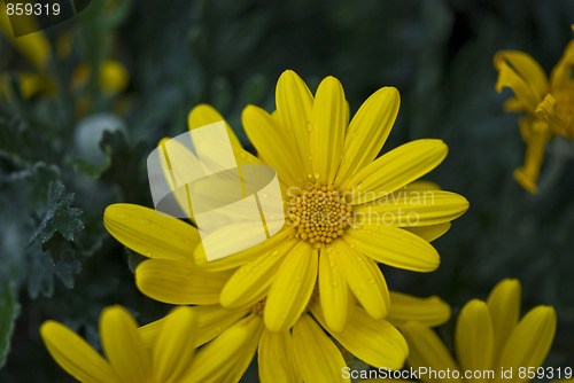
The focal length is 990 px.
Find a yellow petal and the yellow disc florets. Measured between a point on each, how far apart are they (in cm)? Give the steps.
Yellow petal: pixel (412, 209), depth ≈ 21.2 cm
Yellow disc florets: pixel (319, 213), depth ≈ 22.1 cm
Offset in the image plane ≈ 2.0 cm
Depth offset = 22.1 - 21.2 = 0.9 cm
Distance = √(offset in the image plane² + depth offset²) = √(2.0² + 0.9²) = 2.2 cm
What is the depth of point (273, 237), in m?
0.217
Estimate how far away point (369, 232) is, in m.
0.215
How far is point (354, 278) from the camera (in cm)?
20.8
